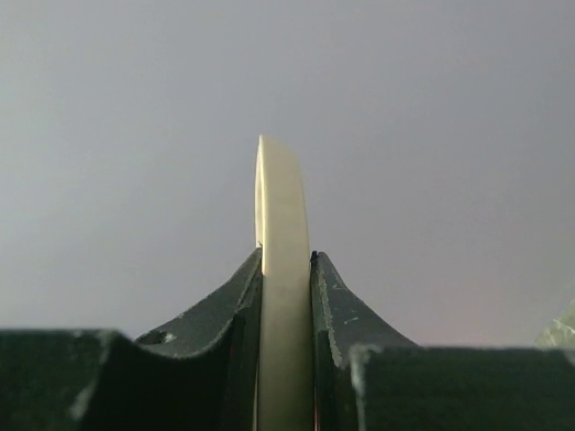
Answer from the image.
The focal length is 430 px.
point column 231, row 197 z distance from camera (millimetres) = 593
which nearer point column 413, row 59 or point column 389, row 283 = point column 413, row 59
point column 135, row 39 z-depth (millimetres) = 525
point column 413, row 289 distance from viewpoint (millimetres) = 634
point column 23, row 195 depth (from camera) (millimetres) = 587
3D distance between point column 560, row 69 and point column 413, row 289 (millimetres) = 360
